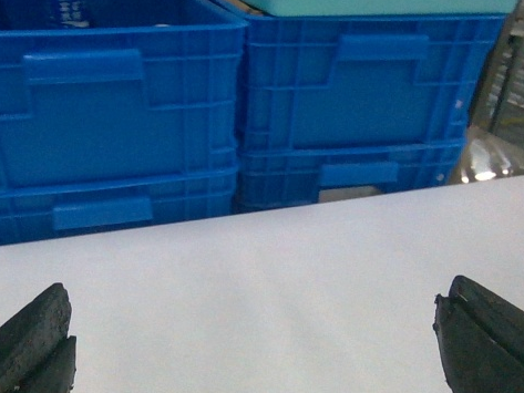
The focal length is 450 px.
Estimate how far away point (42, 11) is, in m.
0.724
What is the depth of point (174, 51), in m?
0.423
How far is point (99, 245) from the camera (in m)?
0.469
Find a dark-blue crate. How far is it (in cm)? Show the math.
Pixel: (328, 81)
Edge pixels: (340, 147), (351, 17)
Apparent size = sqrt((351 - 340)^2 + (147 - 17)^2) = 130 px
Actual size ≈ 15.4 cm
Depth = focal length * actual size / apparent size = 450 * 15.4 / 130 = 53.3 cm
